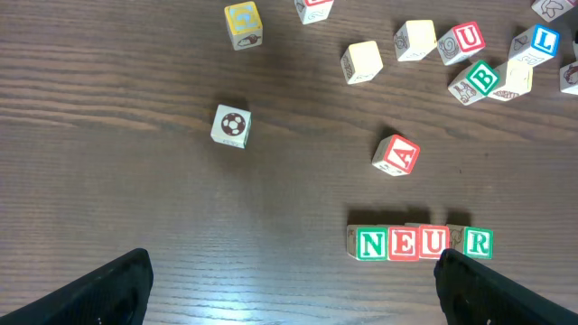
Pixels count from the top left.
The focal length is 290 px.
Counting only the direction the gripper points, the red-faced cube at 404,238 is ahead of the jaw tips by 6 inches.
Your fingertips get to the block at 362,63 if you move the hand 3 inches to the right, 1 inch up and 9 inches forward.
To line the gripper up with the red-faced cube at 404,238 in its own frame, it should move 4 inches to the right and 4 inches down.
